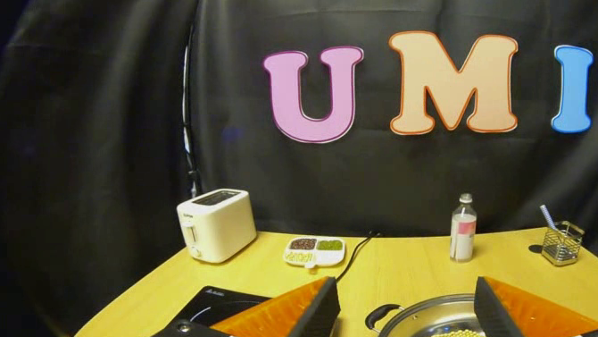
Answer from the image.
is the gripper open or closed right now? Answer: The gripper is open.
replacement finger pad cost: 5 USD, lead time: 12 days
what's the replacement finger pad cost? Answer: 5 USD
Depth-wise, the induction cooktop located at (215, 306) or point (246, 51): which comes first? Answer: the induction cooktop located at (215, 306)
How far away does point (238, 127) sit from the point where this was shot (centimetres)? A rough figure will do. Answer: 89 cm
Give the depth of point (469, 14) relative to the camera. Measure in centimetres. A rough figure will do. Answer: 53 cm
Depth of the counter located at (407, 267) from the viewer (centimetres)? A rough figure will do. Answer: 60 cm
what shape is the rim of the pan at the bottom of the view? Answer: round
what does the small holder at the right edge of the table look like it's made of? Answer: metal wire mesh
